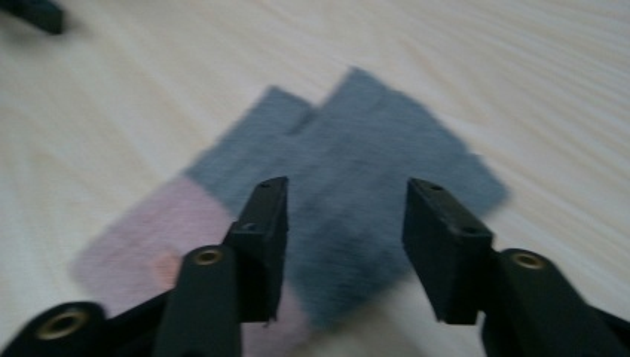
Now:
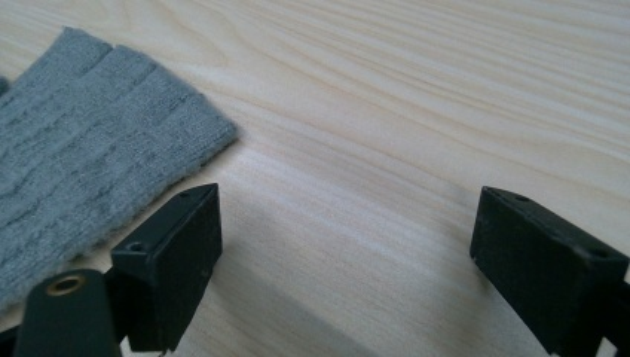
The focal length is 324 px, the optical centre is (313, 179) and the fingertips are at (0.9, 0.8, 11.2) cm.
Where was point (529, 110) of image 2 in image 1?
out of view
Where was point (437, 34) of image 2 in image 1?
out of view
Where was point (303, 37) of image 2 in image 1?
[549, 107]
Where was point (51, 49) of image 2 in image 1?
[345, 85]
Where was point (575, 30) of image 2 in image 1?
out of view
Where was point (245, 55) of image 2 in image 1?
[497, 116]
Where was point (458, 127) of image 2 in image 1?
out of view
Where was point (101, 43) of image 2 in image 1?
[383, 86]
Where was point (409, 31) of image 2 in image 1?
out of view
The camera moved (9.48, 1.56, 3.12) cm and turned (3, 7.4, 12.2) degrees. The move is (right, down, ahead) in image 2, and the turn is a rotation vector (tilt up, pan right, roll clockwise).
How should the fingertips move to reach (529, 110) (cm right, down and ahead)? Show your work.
In image 1: out of view, so can't triangulate
Estimated depth ~ 13.0 cm
Right of the camera = (x - centre x) * depth / focal length = (529 - 313) * 13.0 / 324 = 8.7 cm
Down from the camera = (y - centre y) * depth / focal length = (110 - 179) * 13.0 / 324 = -2.8 cm
Offset = (right, down, depth) - fingertips = (8.7, -2.8, 13.0) - (0.9, 0.8, 11.2) = (7.8, -3.6, 1.8) cm
Would the fingertips close on that exact spot? no
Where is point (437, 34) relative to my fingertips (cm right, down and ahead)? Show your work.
In image 1: out of view, so can't triangulate
Estimated depth ~ 15.3 cm
Right of the camera = (x - centre x) * depth / focal length = (437 - 313) * 15.3 / 324 = 5.9 cm
Down from the camera = (y - centre y) * depth / focal length = (34 - 179) * 15.3 / 324 = -6.8 cm
Offset = (right, down, depth) - fingertips = (5.9, -6.8, 15.3) - (0.9, 0.8, 11.2) = (5.0, -7.6, 4.1) cm
Would the fingertips close on that exact spot? no
